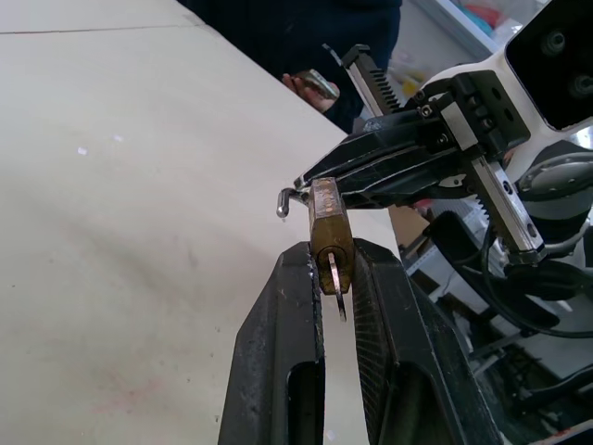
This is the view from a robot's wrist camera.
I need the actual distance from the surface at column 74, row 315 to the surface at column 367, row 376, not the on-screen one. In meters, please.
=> 0.127 metres.
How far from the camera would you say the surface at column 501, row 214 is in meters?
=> 0.144 metres.
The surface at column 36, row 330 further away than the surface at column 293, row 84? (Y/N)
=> N.
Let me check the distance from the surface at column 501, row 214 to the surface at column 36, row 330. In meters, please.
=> 0.182 metres.
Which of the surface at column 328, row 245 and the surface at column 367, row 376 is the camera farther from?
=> The surface at column 328, row 245.
